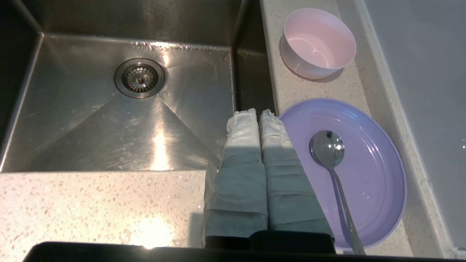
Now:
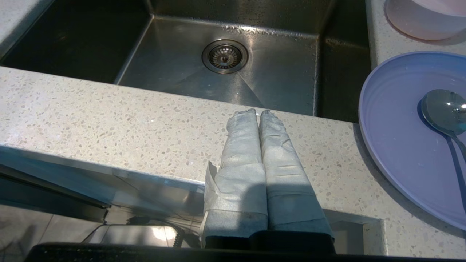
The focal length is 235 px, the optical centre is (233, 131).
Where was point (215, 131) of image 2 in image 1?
[144, 204]
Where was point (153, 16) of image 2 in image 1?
[43, 34]
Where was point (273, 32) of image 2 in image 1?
[186, 47]
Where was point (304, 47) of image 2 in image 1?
[219, 60]
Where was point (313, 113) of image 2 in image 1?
hidden
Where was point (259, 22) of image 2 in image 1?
[171, 37]
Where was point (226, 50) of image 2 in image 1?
[140, 70]
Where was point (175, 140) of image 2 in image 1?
[104, 223]
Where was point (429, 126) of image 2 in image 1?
[317, 162]
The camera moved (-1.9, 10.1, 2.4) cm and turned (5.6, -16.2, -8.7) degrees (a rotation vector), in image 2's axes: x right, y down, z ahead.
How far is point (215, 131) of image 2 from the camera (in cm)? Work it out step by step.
Same point in image 1: (144, 204)
Lens distortion: small
Corrected for the turn = (144, 204) rotated by (-5.6, 16.2, 8.7) degrees = (201, 215)
Parallax in y = 215 - 131 = 84 px
Pixels from centre = 215 - 131 = 84 px
Depth = (focal length · move down - pixels from centre · move ahead) / parallax = (235 · 10.1 - 84 · 2.4) / 84 = (2373.5 - 201.6) / 84 = 2171.9 / 84 = 25.9 cm
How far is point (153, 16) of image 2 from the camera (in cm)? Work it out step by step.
Same point in image 1: (43, 34)
Lens distortion: small
Corrected for the turn = (43, 34) rotated by (-5.6, 16.2, 8.7) degrees = (150, 54)
Parallax in y = 54 - 16 = 38 px
Pixels from centre = 54 - 131 = -77 px
Depth = (focal length · move down - pixels from centre · move ahead) / parallax = (235 · 10.1 - (-77) · 2.4) / 38 = (2373.5 - (-184.8)) / 38 = 2558.3 / 38 = 67.3 cm
